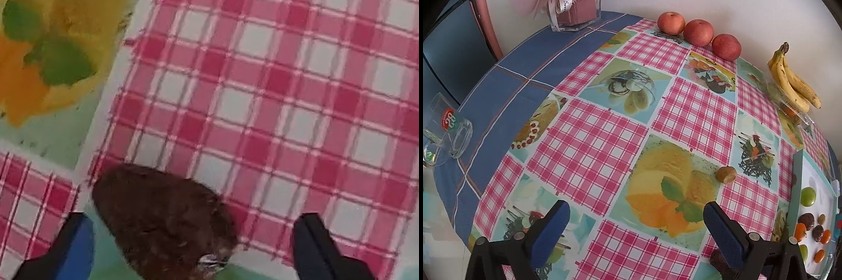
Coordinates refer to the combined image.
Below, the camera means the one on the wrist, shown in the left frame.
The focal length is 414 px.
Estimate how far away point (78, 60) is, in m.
0.173
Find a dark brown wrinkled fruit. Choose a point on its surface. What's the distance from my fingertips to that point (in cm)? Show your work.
Where the fingertips would meet: at (192, 228), depth ≈ 12.9 cm
Dark brown wrinkled fruit: at (166, 236), depth ≈ 11.8 cm
Ahead = object depth - fingertip depth = 11.8 - 12.9 = -1.1 cm
Right of the fingertips ≈ -0.8 cm
Down from the fingertips ≈ -0.1 cm
Distance = √(ahead² + right² + down²) = √((-1.1)² + (-0.8)² + (-0.1)²) = 1.4 cm
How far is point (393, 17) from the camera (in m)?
0.140
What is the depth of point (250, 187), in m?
0.144
